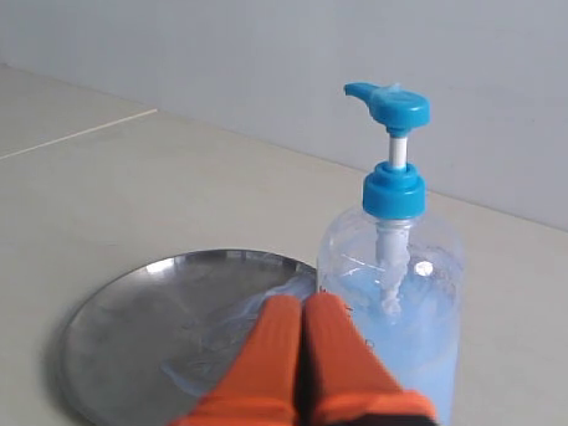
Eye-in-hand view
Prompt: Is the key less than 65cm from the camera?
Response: I don't see any key in this image.

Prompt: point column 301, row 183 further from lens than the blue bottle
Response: yes

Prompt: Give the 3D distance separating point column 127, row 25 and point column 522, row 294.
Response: The direct distance between point column 127, row 25 and point column 522, row 294 works out to 78.6cm.

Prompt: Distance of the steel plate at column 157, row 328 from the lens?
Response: The z-distance from the camera to the steel plate at column 157, row 328 is 57.4cm.

